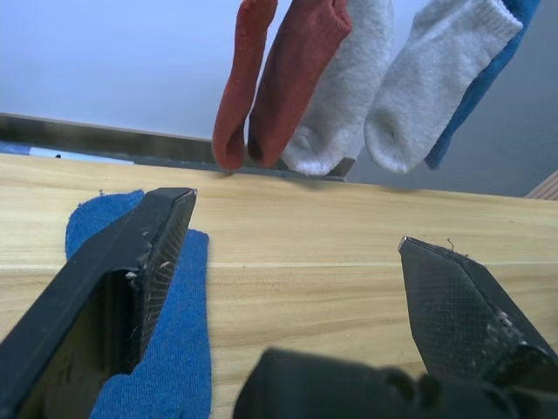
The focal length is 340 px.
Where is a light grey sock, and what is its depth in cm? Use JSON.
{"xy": [458, 35], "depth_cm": 32.1}
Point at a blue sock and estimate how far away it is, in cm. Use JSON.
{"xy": [466, 106], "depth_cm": 36.3}
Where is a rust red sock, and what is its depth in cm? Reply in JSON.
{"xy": [256, 13], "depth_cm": 23.8}
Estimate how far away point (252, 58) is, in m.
0.272
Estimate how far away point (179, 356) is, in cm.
22.6
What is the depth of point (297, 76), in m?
0.297
